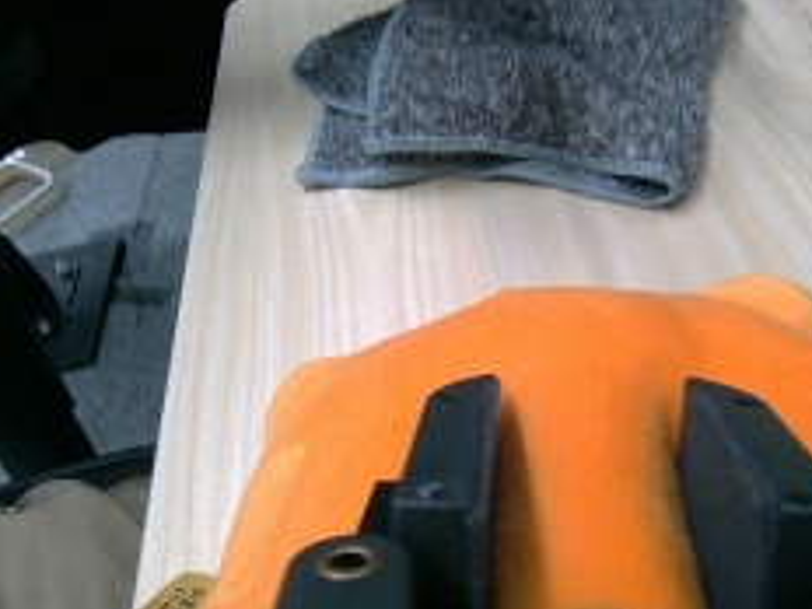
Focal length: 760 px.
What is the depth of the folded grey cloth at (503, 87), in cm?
28.6
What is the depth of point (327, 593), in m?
0.064
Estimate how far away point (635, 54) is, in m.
0.283
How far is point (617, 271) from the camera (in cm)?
24.4
